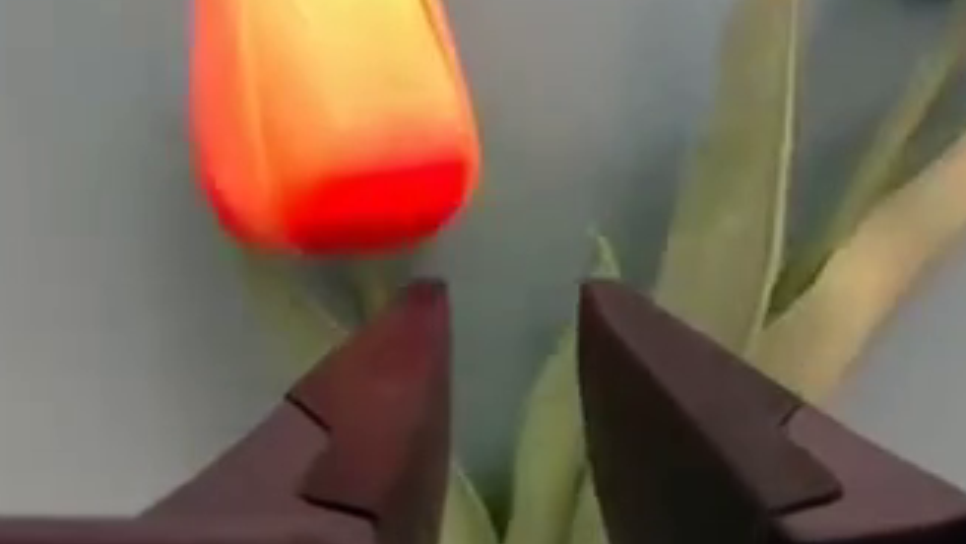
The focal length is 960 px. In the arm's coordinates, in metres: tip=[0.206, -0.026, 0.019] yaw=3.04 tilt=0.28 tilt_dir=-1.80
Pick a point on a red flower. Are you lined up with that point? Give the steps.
Red flower: at (329, 66)
Going straight down, the gripper lands at: (501, 282)
Gap right in the image ≈ -0.022 m
Gap up in the image ≈ 0.030 m
Image right, in the arm's axes = (cos(yaw), sin(yaw)) = (cos(3.04), sin(3.04)) = (-0.995, 0.101)
Image up, in the arm's axes = (-sin(yaw), cos(yaw)) = (-0.101, -0.995)
Move = gap right × image right + gap up × image up = -0.022 × (-0.995, 0.101) + 0.030 × (-0.101, -0.995) = (0.019, -0.032) m
New position = tip + move = (0.206, -0.026) + (0.019, -0.032) = (0.225, -0.058) m
Length of the move = √(0.019² + (-0.032)²) = 0.037 m
Lined up (within 0.02 m)? 0.037 ≥ 0.02, so no
